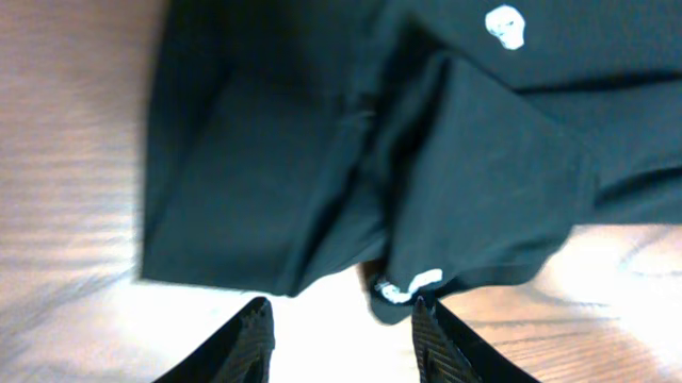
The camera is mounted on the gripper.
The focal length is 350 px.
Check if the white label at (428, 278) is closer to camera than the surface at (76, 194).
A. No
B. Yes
A.
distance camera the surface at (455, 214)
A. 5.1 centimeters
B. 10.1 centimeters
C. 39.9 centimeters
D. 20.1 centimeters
D.
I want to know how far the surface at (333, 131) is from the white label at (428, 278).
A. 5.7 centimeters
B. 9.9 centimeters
B.
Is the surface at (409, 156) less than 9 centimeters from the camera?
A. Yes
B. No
B.
